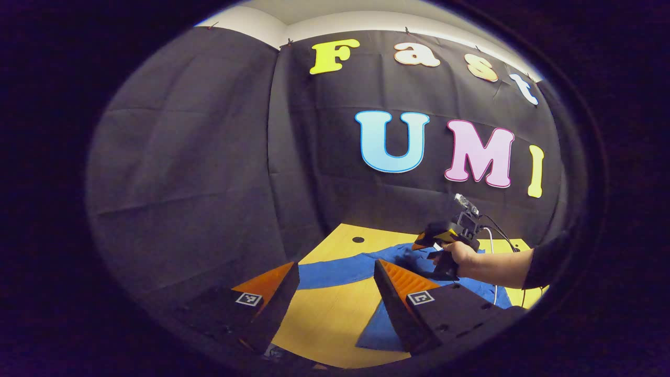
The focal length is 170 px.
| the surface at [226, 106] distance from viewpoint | 53.8 cm |
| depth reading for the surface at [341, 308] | 31.7 cm |
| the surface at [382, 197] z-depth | 75.8 cm |
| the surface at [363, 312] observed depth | 30.4 cm |
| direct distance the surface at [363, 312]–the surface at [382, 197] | 57.0 cm |
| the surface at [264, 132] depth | 72.8 cm |
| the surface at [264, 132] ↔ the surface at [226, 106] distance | 25.5 cm |
